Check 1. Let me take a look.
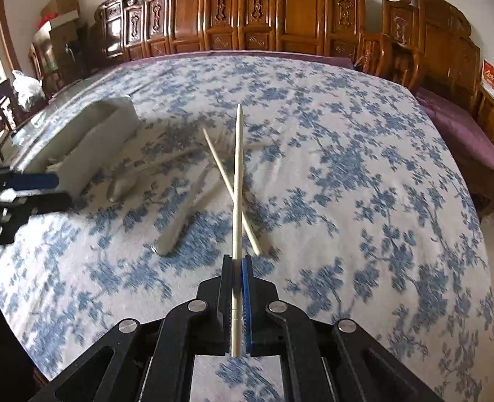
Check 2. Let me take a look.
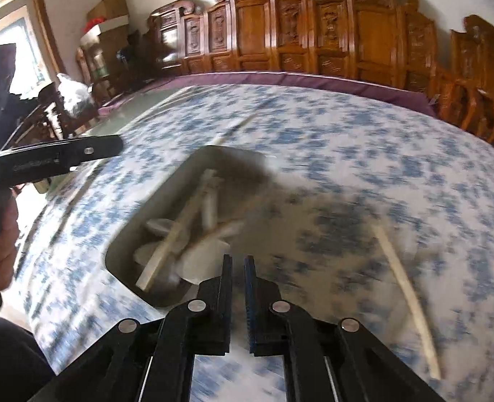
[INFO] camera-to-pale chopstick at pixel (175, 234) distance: 24 centimeters
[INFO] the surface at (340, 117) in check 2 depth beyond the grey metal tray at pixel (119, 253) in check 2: 22 centimeters
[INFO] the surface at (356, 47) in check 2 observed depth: 85 centimeters
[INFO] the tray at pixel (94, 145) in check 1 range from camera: 25 centimeters
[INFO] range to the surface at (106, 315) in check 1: 15 centimeters
